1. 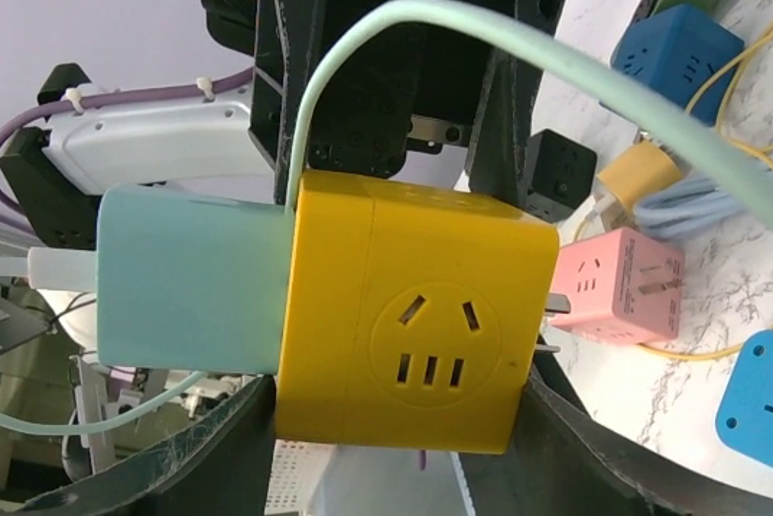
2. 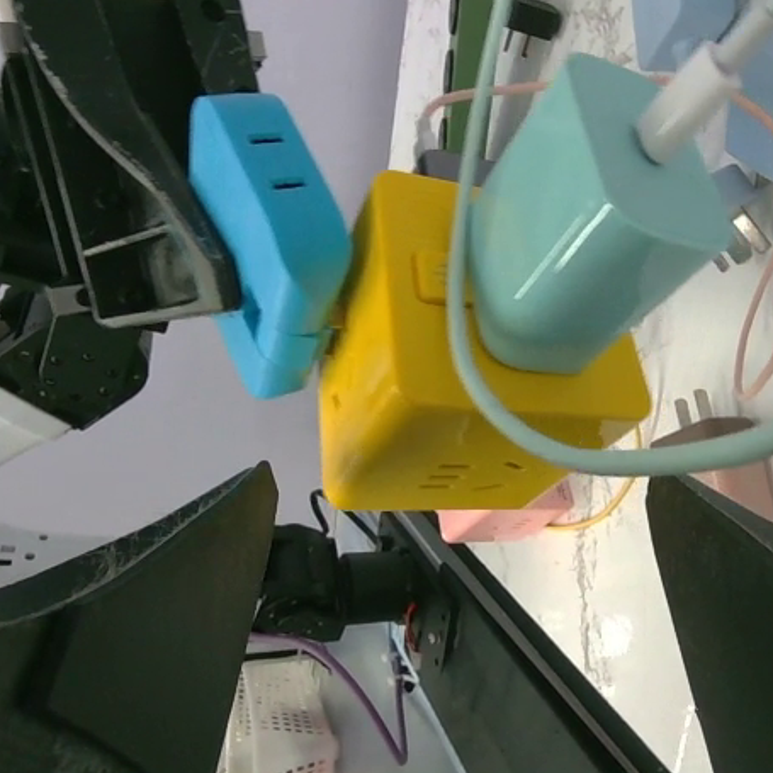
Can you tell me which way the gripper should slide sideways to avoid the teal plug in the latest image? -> Left.
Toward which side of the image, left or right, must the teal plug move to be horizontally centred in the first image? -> Right.
